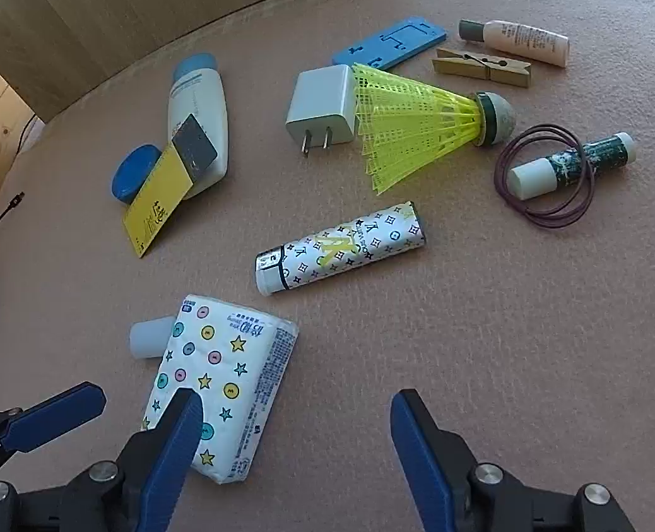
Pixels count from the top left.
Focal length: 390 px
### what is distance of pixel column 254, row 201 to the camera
224 mm

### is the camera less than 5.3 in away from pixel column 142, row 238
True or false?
false

